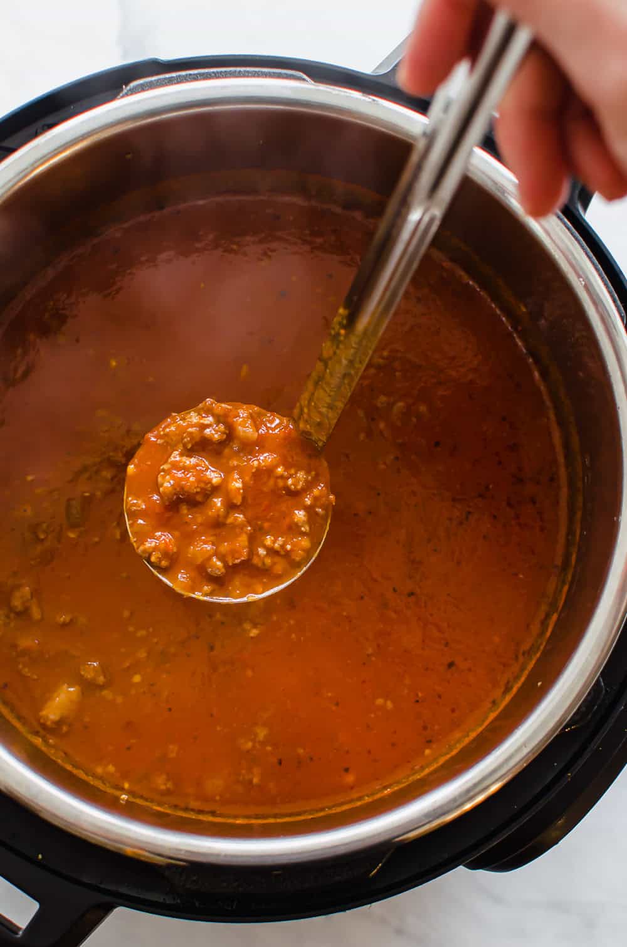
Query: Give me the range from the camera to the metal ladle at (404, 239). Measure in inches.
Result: 13.2 inches.
